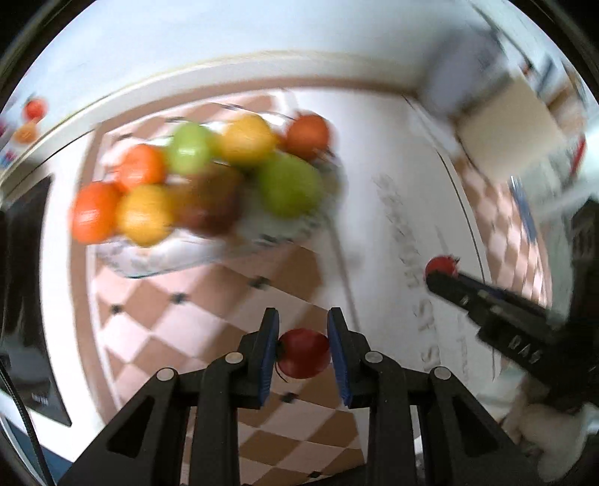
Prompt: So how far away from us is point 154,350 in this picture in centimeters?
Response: 19.6 cm.

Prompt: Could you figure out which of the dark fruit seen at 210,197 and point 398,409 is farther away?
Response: The dark fruit seen at 210,197.

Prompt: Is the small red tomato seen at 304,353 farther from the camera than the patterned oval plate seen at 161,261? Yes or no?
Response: No.

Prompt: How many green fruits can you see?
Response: Two green fruits

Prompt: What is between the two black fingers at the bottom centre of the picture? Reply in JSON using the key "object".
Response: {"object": "round dark red fruit or vegetable"}

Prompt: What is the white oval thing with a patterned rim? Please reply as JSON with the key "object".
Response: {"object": "plate"}

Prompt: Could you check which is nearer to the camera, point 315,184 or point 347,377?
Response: Point 347,377.

